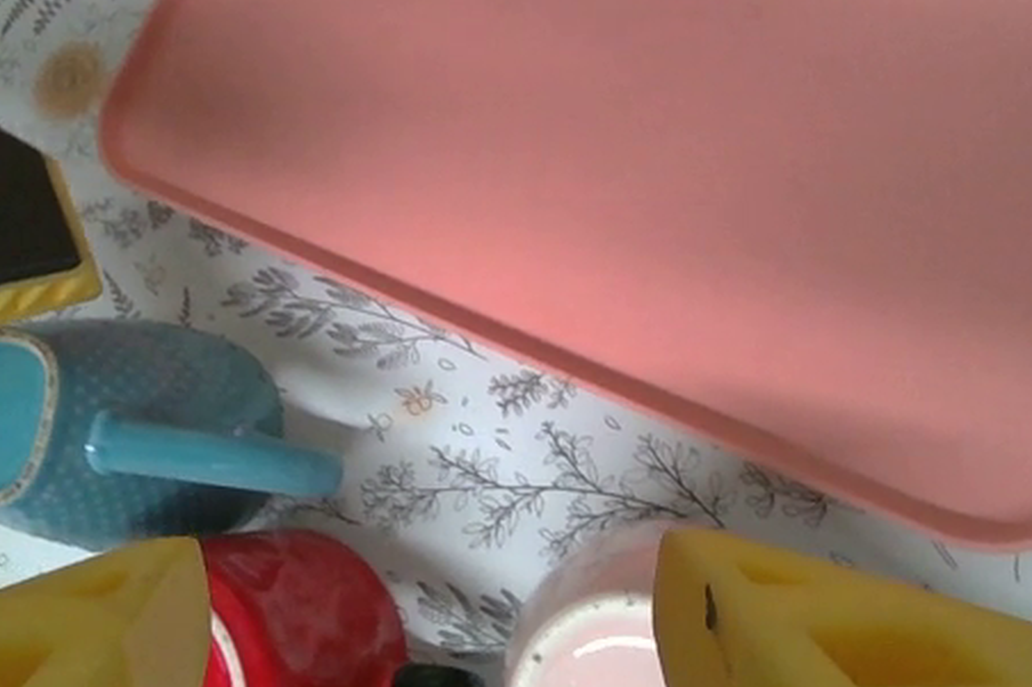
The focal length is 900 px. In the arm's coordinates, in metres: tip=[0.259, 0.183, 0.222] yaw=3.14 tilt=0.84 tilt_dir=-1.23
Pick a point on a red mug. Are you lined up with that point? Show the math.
Red mug: pixel (313, 681)
Going straight down, the gripper lands at: (613, 559)
Error right in the picture ≈ -0.086 m
Error up in the picture ≈ -0.029 m
Picture right, in the arm's axes = (cos(yaw), sin(yaw)) = (cos(3.14), sin(3.14)) = (-1.000, 0.002)
Picture up, in the arm's axes = (-sin(yaw), cos(yaw)) = (-0.002, -1.000)
Move = error right · picture right + error up · picture up = -0.086 · (-1.000, 0.002) + (-0.029) · (-0.002, -1.000) = (0.086, 0.029) m
New position = tip + move = (0.259, 0.183) + (0.086, 0.029) = (0.345, 0.212) m
Distance to move = √(0.086² + 0.029²) = 0.091 m
Lined up (within 0.02 m)? 0.091 ≥ 0.02, so no
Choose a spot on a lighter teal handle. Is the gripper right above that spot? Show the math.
Lighter teal handle: pixel (259, 464)
Going straight down, the gripper lands at: (613, 559)
Error right in the picture ≈ -0.107 m
Error up in the picture ≈ 0.028 m
Picture right, in the arm's axes = (cos(yaw), sin(yaw)) = (cos(3.14), sin(3.14)) = (-1.000, 0.002)
Picture up, in the arm's axes = (-sin(yaw), cos(yaw)) = (-0.002, -1.000)
Move = error right · picture right + error up · picture up = -0.107 · (-1.000, 0.002) + 0.028 · (-0.002, -1.000) = (0.107, -0.028) m
New position = tip + move = (0.259, 0.183) + (0.107, -0.028) = (0.366, 0.155) m
Distance to move = √(0.107² + (-0.028)²) = 0.111 m
Lined up (within 0.02 m)? 0.111 ≥ 0.02, so no
